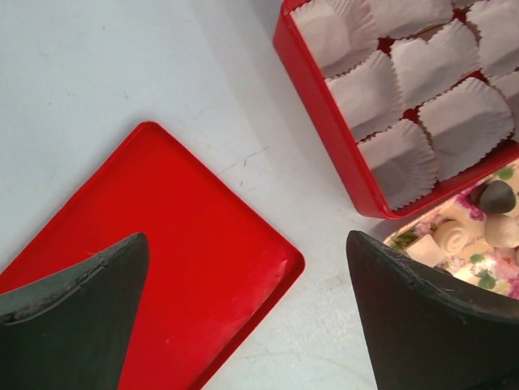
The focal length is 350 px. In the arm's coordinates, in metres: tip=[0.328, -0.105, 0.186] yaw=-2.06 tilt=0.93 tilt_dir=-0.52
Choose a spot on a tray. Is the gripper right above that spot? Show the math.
Tray: pixel (354, 164)
Where the gripper would land: (240, 222)
Gap right in the image ≈ 0.093 m
Gap up in the image ≈ 0.048 m
Image right, in the arm's axes = (cos(yaw), sin(yaw)) = (cos(-2.06), sin(-2.06)) = (-0.470, -0.883)
Image up, in the arm's axes = (-sin(yaw), cos(yaw)) = (0.883, -0.470)
Move = gap right × image right + gap up × image up = 0.093 × (-0.470, -0.883) + 0.048 × (0.883, -0.470) = (-0.001, -0.105) m
New position = tip + move = (0.328, -0.105) + (-0.001, -0.105) = (0.327, -0.210) m
Distance to move = √((-0.001)² + (-0.105)²) = 0.105 m
Lined up (within 0.02 m)? 0.105 ≥ 0.02, so no
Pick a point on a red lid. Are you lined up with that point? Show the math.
Red lid: pixel (225, 263)
Where the gripper would land: (240, 222)
Gap right in the image ≈ -0.014 m
Gap up in the image ≈ -0.038 m
Image right, in the arm's axes = (cos(yaw), sin(yaw)) = (cos(-2.06), sin(-2.06)) = (-0.470, -0.883)
Image up, in the arm's axes = (-sin(yaw), cos(yaw)) = (0.883, -0.470)
Move = gap right × image right + gap up × image up = -0.014 × (-0.470, -0.883) + (-0.038) × (0.883, -0.470) = (-0.027, 0.030) m
New position = tip + move = (0.328, -0.105) + (-0.027, 0.030) = (0.301, -0.075) m
Distance to move = √((-0.027)² + 0.030²) = 0.040 m
Lined up (within 0.02 m)? 0.040 ≥ 0.02, so no
